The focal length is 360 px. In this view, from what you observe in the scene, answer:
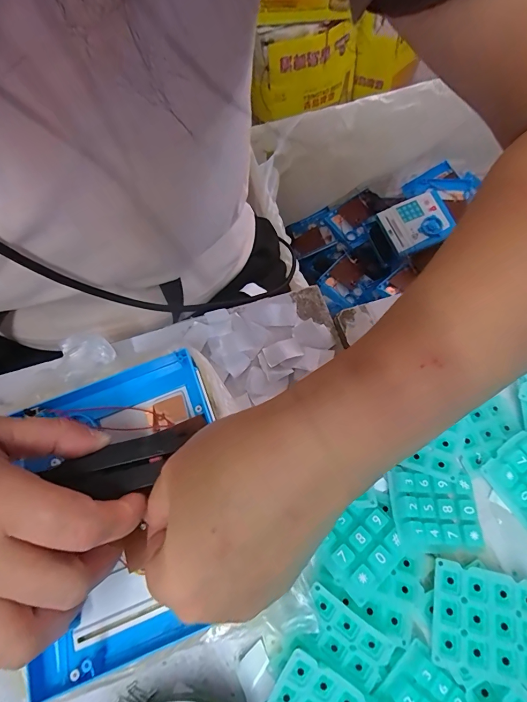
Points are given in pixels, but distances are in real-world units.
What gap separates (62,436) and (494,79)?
283 mm

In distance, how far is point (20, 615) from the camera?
0.15 meters

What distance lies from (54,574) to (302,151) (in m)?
0.88

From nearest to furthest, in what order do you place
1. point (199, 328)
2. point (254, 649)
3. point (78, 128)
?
point (78, 128)
point (254, 649)
point (199, 328)

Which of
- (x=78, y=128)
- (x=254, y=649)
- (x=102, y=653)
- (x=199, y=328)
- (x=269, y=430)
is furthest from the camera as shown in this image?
(x=199, y=328)

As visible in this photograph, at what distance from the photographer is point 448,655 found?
0.19m

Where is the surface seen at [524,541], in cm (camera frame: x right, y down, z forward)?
(16.3, 12.0, 22.5)

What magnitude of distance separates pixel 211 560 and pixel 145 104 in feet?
0.61

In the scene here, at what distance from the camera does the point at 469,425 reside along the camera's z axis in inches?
9.58

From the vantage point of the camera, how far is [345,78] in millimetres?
1086

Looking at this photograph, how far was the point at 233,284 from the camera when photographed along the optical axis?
394mm

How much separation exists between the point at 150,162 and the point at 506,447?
27.2 cm

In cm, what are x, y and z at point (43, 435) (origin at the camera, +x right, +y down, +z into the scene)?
(-11.2, 4.3, 18.2)

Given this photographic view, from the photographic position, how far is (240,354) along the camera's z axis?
0.959ft

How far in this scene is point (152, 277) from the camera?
28.0 centimetres

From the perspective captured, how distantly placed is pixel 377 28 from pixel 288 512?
1.40 meters

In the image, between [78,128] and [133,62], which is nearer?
[133,62]

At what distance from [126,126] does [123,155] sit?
0.66 inches

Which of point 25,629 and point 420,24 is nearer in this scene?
point 25,629

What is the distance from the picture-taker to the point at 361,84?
47.45 inches

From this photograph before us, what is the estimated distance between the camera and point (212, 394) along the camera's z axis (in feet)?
0.80

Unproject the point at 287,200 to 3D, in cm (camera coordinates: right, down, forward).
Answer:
(5.8, -36.7, 87.8)

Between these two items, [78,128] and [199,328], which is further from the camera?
[199,328]
